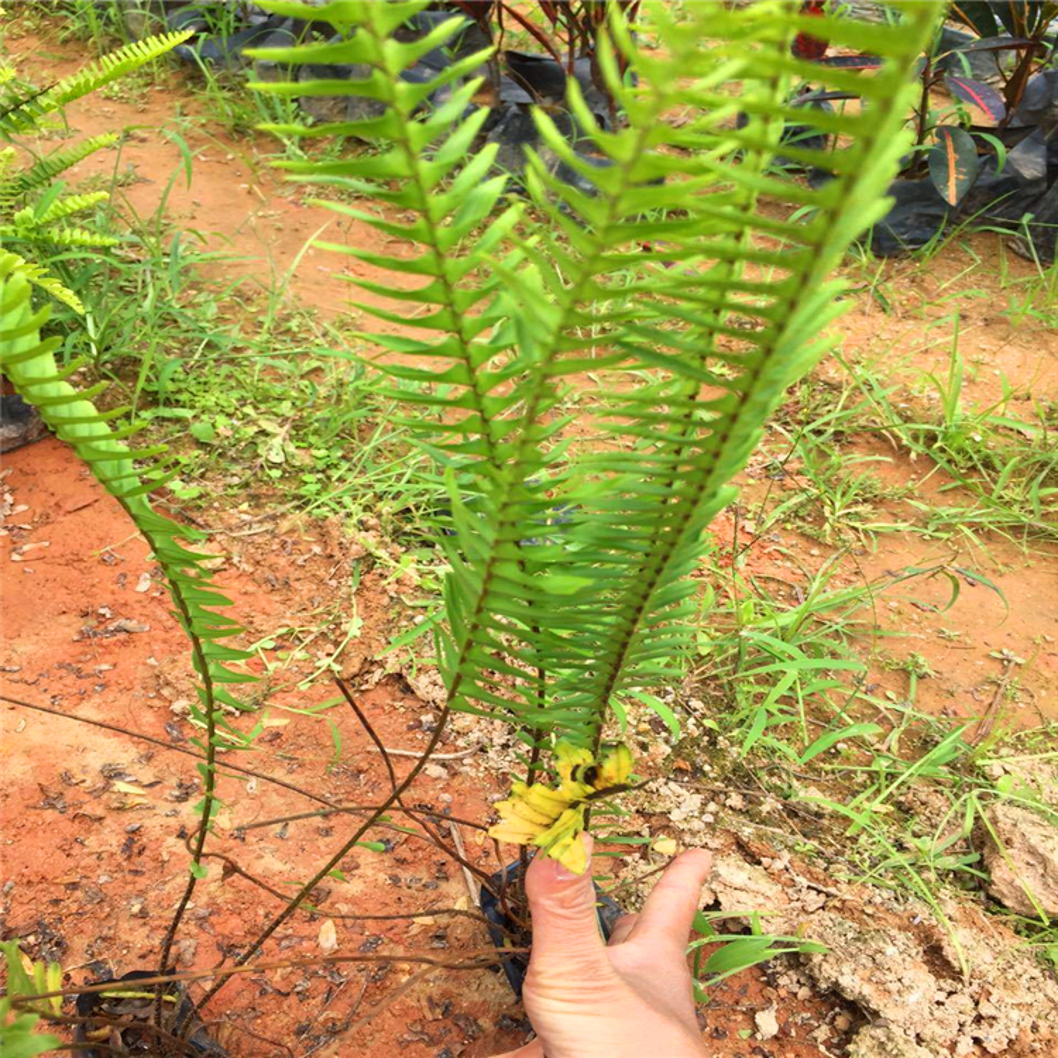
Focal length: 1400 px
Guess how far the black plastic nursery pot near (512, 931) is from the lens. (Unit: cm)
roughly 65.0 centimetres
Guess how far the yellow leaf at plant base near (562, 803) is from the lens. (Unit: cm)
roughly 48.8 centimetres
Give me the width of the black plastic nursery pot near (512, 931), please. (Unit: cm)
roughly 6.3 centimetres
Not the pixel distance, the real one: how far is the yellow leaf at plant base near (562, 803) from the black plastic nursery pot near (512, 931) in cm?
roughly 18.7 centimetres
